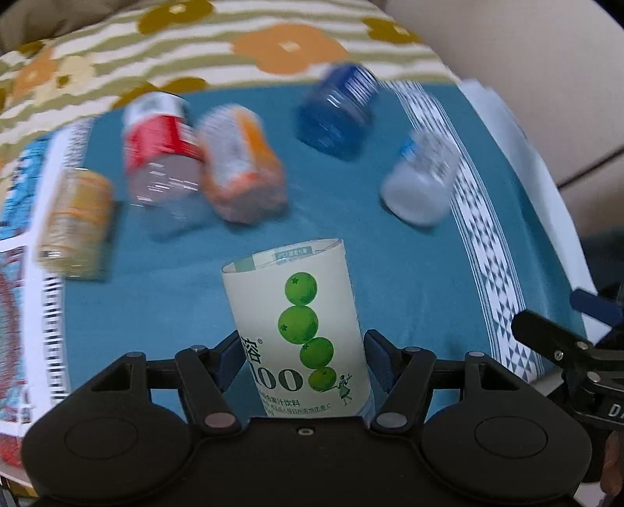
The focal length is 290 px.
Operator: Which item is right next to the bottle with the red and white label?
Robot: The bottle with the orange and white label is right next to it.
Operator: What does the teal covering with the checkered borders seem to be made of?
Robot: Fabric
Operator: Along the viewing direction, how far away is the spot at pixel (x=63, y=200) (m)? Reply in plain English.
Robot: Its depth is about 0.159 m.
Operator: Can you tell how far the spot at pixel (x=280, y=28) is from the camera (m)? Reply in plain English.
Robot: Maybe 0.601 m.
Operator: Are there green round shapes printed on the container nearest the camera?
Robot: Yes, a column of green round shapes is printed on it.
